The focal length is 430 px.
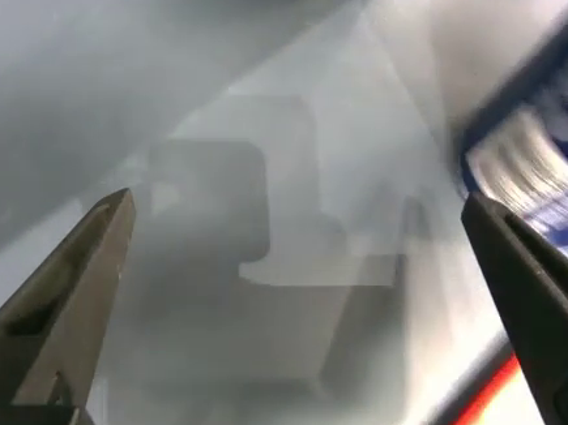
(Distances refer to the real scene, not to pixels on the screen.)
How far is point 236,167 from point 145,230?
0.04m

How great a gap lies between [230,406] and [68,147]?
0.11m

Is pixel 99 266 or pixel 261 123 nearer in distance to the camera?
pixel 99 266

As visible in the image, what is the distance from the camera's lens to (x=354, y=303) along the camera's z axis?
0.15 meters

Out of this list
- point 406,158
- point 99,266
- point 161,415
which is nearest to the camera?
point 99,266

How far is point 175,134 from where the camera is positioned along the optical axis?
0.547 ft

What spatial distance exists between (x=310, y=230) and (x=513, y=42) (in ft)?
0.41

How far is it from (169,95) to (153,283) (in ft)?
0.25

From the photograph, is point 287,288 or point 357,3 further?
point 357,3

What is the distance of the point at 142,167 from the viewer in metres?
0.16

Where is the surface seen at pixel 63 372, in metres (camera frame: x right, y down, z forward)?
(-0.044, 0.032, 0.082)

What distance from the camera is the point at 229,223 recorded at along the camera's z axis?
15.5 cm

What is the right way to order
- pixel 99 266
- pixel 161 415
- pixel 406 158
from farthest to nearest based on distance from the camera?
pixel 406 158 → pixel 161 415 → pixel 99 266

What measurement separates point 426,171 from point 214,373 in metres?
0.11

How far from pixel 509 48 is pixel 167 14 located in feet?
0.49

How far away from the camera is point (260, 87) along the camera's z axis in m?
0.18

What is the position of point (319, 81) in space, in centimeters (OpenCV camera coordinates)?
(1.4, -5.4, 17.8)

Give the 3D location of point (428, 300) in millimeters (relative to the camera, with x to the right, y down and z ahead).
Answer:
(50, 31, 149)

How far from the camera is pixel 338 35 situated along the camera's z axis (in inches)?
7.35

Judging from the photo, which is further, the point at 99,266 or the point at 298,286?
the point at 298,286

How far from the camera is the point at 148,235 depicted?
0.15 meters

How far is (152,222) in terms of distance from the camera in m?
0.15

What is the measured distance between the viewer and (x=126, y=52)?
0.18 meters
